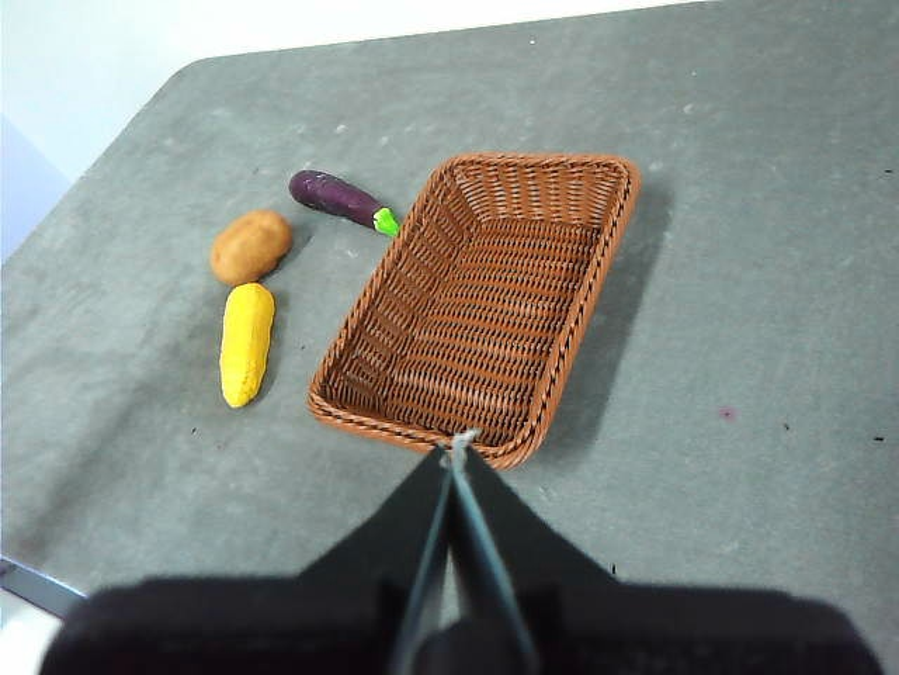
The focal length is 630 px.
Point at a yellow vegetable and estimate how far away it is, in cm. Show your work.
Location: (250, 303)
Edges: (223, 341), (267, 348)
Size in the image = √((267 - 223)² + (348 - 341)²) = 45 px
Physical size ≈ 3.9 cm
Distance = focal length · physical size / size in the image = 630 · 3.9 / 45 = 54.6 cm
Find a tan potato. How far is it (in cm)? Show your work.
Location: (247, 249)
Edges: (213, 272), (286, 222)
Size in the image = √((286 - 213)² + (272 - 222)²) = 88 px
Physical size ≈ 8.9 cm
Distance = focal length · physical size / size in the image = 630 · 8.9 / 88 = 63.7 cm
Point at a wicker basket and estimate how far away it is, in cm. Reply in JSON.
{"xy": [460, 336], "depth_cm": 53.3}
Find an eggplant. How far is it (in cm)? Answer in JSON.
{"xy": [326, 193], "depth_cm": 66.5}
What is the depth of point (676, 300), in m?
0.500
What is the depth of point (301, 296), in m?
0.642
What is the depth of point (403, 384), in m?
0.523
